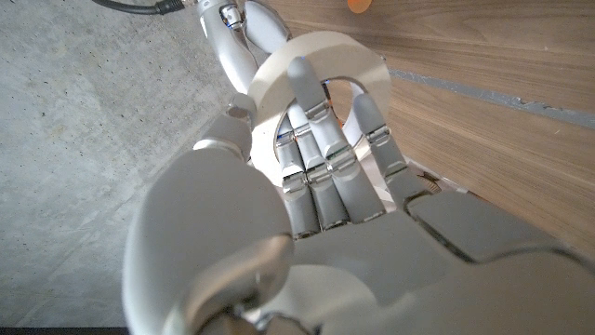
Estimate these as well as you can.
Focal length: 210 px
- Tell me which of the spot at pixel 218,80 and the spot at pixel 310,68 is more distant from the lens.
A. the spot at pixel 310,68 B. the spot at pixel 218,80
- B.
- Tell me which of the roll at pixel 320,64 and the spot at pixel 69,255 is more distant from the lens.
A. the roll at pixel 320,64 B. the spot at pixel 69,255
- B.
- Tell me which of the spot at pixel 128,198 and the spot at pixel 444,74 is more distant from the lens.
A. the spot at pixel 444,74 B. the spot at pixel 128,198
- B.
